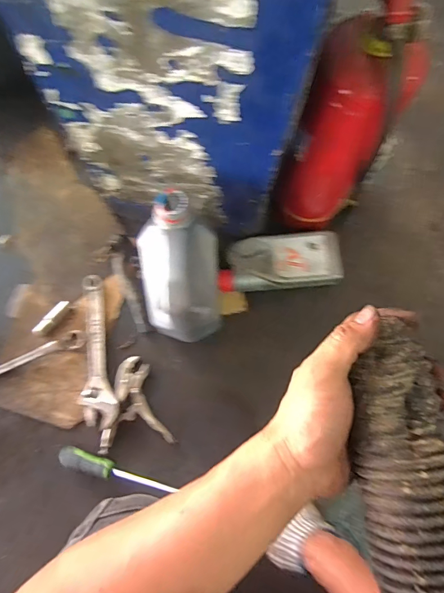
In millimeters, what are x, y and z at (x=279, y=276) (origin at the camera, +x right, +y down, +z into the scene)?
(110, -40, 731)

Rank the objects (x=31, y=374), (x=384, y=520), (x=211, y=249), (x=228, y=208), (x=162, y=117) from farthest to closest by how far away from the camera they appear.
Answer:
1. (x=31, y=374)
2. (x=228, y=208)
3. (x=211, y=249)
4. (x=162, y=117)
5. (x=384, y=520)

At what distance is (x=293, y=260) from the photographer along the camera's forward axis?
0.737 metres

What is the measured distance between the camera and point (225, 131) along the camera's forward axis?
44.9 cm

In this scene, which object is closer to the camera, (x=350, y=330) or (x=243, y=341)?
(x=350, y=330)

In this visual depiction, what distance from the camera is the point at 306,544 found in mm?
456

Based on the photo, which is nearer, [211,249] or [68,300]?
[211,249]

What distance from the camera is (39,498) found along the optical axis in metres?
0.693

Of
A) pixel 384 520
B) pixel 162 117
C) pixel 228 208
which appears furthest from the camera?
pixel 228 208

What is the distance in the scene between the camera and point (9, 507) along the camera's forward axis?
2.325 feet

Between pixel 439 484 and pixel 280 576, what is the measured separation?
1.925ft

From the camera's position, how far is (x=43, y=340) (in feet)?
2.385

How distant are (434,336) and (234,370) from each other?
0.408 metres

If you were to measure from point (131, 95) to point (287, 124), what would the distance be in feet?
0.585

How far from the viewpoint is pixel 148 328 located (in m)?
0.741

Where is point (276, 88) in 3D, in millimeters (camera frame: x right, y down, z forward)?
(52, -202, 360)

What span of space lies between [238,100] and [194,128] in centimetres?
8.4

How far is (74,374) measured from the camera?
0.736m

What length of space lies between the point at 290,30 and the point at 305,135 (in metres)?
0.247

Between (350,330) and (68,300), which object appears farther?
(68,300)

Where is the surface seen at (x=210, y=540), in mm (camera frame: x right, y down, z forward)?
(-8, 166, 265)

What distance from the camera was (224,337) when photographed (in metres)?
0.755

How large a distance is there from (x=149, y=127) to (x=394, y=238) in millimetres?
558
